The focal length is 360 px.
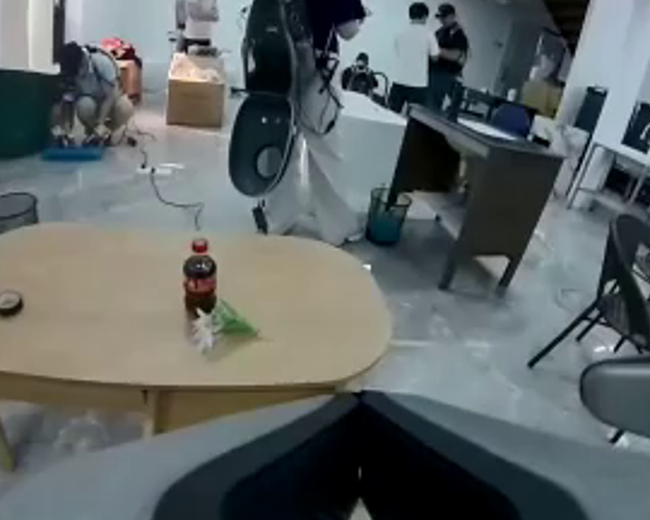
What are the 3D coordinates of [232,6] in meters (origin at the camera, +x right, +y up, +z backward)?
(-1.366, 3.481, -4.318)

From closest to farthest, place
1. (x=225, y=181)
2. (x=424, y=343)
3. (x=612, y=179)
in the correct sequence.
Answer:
1. (x=424, y=343)
2. (x=225, y=181)
3. (x=612, y=179)

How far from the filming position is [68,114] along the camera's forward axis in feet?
7.955

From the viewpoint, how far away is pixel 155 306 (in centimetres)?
72.0

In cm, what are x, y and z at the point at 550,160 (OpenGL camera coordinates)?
(101.5, 43.8, -142.2)

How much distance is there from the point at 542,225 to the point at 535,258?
0.733 m

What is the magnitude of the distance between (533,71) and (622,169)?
2143mm

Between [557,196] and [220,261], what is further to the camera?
[557,196]

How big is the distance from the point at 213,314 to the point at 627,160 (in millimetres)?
3896

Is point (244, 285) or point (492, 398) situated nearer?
point (244, 285)

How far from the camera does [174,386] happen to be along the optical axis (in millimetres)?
581

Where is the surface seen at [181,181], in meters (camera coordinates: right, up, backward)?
(-0.932, 0.490, -2.266)

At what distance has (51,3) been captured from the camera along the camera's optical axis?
2.752 m

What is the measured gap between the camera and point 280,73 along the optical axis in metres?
1.373

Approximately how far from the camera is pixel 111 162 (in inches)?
93.52

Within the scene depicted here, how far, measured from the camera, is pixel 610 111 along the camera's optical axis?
2895 millimetres

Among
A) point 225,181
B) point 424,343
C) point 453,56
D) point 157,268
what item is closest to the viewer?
point 157,268

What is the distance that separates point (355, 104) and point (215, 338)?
7.924 ft

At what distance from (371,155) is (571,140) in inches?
96.53

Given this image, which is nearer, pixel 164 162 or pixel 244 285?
pixel 244 285

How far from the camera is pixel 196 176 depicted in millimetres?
2364

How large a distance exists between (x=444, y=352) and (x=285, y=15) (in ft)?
4.776

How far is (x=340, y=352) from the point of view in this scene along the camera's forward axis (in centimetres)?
70.4
